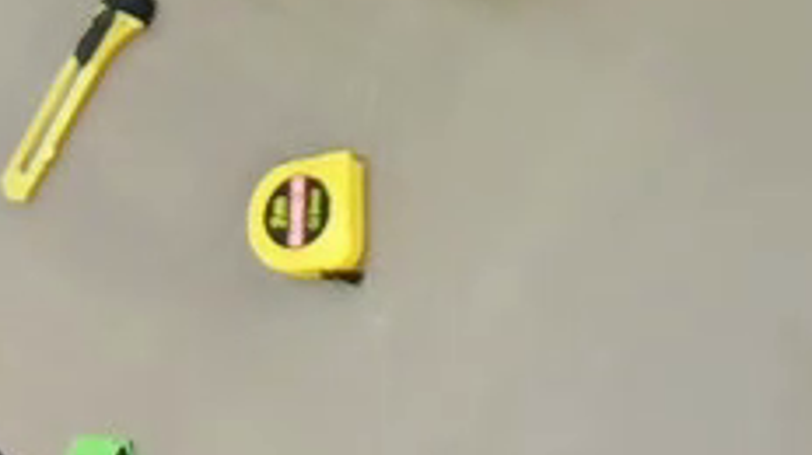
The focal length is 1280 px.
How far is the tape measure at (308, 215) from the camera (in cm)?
64.5
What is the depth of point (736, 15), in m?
0.631
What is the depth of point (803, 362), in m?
0.555
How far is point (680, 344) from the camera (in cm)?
57.2
